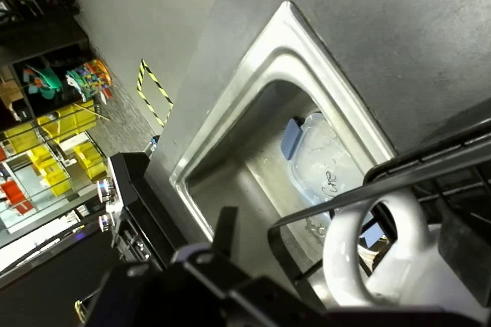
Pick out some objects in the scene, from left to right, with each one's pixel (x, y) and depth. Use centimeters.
yellow storage bin: [21, 138], 401.6 cm
yellow storage bin: [37, 154], 488.4 cm
green plastic object: [48, 75], 341.8 cm
yellow storage bin: [49, 169], 499.4 cm
yellow storage bin: [73, 120], 425.5 cm
yellow storage bin: [88, 157], 513.2 cm
stainless steel sink: [236, 158], 73.0 cm
clear plastic container: [322, 169], 56.7 cm

